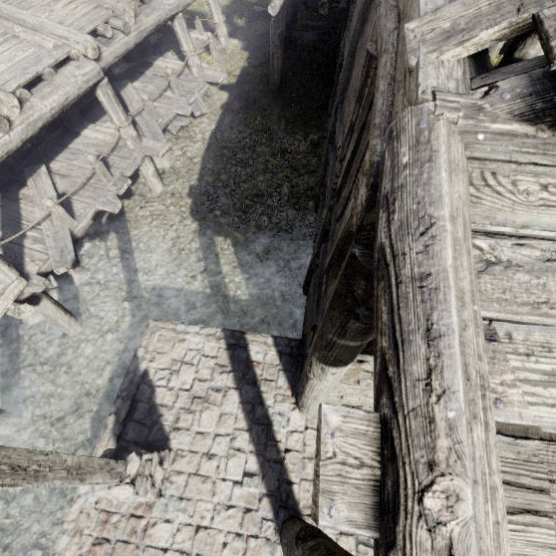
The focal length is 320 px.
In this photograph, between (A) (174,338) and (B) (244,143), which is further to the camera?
(B) (244,143)

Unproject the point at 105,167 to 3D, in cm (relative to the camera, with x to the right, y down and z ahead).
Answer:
(-434, -279, 806)

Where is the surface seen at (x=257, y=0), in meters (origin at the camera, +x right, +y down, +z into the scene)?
(-0.97, -13.42, 14.75)

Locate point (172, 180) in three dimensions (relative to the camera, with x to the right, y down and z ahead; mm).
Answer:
(-3425, -3210, 10424)

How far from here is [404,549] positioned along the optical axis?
1.04 meters

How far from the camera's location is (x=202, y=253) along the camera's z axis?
9.39 meters

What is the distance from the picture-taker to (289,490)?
568cm

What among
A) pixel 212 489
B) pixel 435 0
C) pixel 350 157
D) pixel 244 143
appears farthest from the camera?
pixel 244 143

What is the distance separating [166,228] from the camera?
9.81m

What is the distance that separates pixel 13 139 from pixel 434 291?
25.9 ft

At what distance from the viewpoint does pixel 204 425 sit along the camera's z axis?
617 cm

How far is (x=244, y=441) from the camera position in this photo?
6066mm

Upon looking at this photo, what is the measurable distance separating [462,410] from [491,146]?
47.3 inches

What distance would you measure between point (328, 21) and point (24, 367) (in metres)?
16.7

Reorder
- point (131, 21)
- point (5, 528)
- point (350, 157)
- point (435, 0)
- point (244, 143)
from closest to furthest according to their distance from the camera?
point (435, 0)
point (350, 157)
point (5, 528)
point (131, 21)
point (244, 143)

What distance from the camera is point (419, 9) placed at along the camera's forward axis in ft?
6.01

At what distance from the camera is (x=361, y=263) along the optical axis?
7.03 feet

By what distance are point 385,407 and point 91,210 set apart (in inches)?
340

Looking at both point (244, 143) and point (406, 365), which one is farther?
point (244, 143)

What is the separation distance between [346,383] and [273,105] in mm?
9884

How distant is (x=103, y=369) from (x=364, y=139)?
26.5 feet

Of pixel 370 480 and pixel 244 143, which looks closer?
pixel 370 480

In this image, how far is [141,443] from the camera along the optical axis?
6060 millimetres
